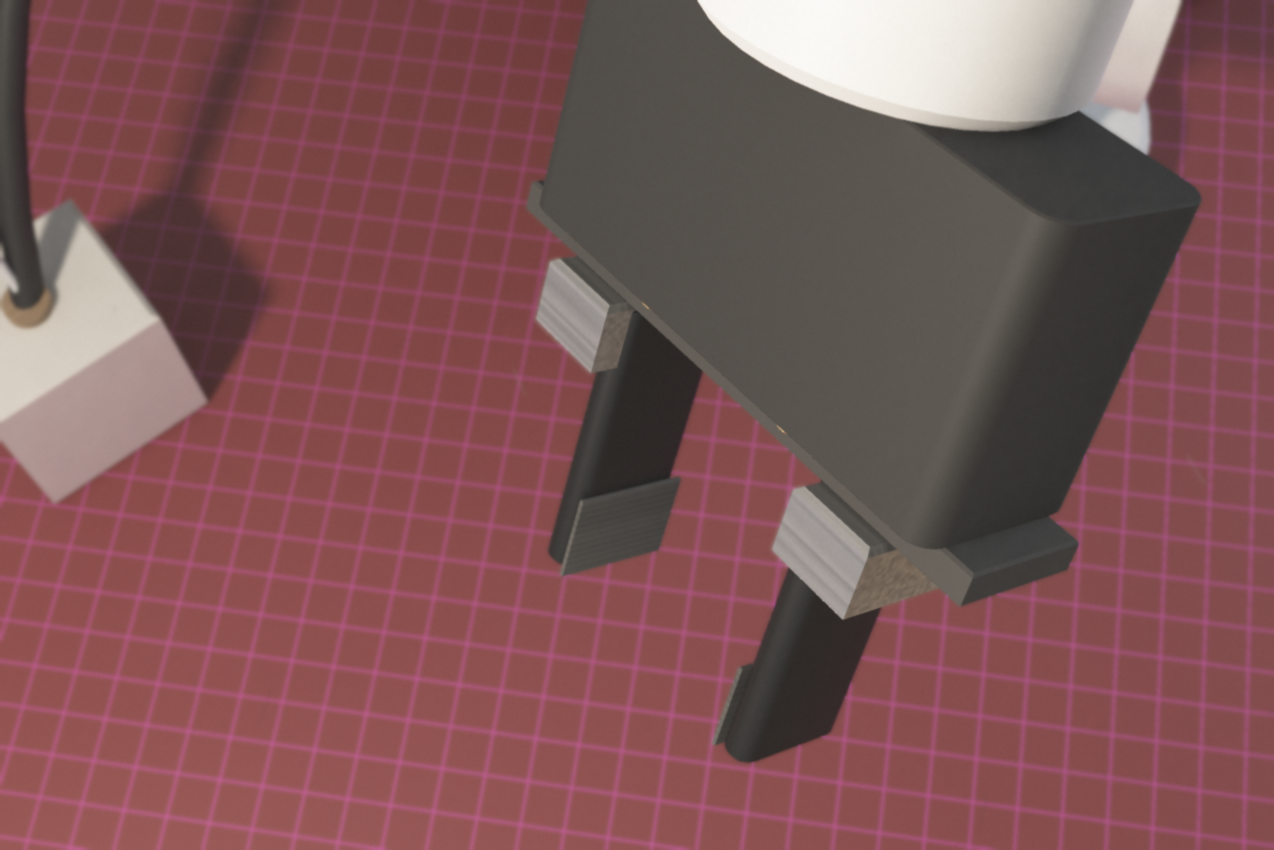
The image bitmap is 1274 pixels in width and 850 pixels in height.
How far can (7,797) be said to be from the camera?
65.0cm

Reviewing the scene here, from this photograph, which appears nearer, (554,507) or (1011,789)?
(1011,789)

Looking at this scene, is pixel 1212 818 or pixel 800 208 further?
pixel 1212 818

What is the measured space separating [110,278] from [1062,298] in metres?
0.48

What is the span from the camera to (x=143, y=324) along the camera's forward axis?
2.112 feet

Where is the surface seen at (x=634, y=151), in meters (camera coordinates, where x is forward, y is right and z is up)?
(0.286, 0.000, 0.042)

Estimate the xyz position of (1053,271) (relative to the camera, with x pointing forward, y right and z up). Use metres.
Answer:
(0.231, 0.051, 0.019)

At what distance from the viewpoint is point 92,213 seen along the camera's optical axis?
0.75 meters

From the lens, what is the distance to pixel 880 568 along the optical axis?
0.872 ft

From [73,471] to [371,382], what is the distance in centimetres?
11.3

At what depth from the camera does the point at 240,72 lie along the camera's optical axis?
2.530 ft

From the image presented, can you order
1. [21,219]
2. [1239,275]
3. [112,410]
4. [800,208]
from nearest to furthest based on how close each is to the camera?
1. [800,208]
2. [21,219]
3. [112,410]
4. [1239,275]

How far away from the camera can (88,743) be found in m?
0.66

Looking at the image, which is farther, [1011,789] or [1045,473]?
[1011,789]

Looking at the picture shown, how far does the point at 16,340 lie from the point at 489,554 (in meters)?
0.18

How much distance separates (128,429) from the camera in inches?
27.04

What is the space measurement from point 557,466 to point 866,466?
1.449 ft

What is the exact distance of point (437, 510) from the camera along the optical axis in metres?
0.69

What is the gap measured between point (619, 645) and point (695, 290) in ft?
1.31

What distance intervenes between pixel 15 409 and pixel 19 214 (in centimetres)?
6.5

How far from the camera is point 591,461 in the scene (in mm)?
319

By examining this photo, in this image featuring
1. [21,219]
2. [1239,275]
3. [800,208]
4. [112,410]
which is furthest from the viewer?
[1239,275]

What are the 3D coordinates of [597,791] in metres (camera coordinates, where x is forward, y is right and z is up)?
(0.645, -0.014, -0.126)
